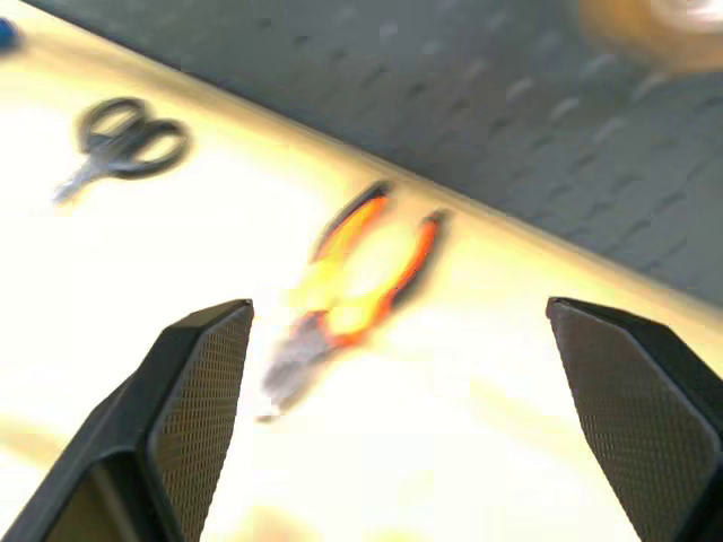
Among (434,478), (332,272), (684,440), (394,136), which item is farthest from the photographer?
(394,136)

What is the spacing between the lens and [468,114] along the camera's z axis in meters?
0.250

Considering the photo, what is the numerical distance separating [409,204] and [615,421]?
0.203 metres

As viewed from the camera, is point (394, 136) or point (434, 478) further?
point (394, 136)

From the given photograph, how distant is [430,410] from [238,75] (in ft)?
0.836

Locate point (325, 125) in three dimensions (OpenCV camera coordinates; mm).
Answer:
(-21, -98, 305)

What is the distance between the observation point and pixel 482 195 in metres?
0.293

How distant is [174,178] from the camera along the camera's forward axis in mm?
267

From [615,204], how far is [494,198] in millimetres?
69

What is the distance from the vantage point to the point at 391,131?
285 mm

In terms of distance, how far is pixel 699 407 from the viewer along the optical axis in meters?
0.060

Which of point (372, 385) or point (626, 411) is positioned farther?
point (372, 385)

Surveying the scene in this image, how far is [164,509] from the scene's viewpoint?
60 mm

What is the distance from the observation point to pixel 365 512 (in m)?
0.194

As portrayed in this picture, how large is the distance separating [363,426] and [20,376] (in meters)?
0.159

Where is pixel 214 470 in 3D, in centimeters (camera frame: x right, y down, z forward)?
(-2.5, 3.5, 7.7)

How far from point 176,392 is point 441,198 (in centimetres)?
23.0

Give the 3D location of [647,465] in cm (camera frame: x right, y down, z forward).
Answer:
(4.5, 3.0, 6.9)

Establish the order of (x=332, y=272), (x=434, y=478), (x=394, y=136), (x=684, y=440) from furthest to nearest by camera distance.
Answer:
(x=394, y=136), (x=332, y=272), (x=434, y=478), (x=684, y=440)

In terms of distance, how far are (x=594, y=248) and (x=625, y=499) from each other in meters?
0.241

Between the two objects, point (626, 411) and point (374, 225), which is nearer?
point (626, 411)

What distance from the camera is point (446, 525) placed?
196 millimetres

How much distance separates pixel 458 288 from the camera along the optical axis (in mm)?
252
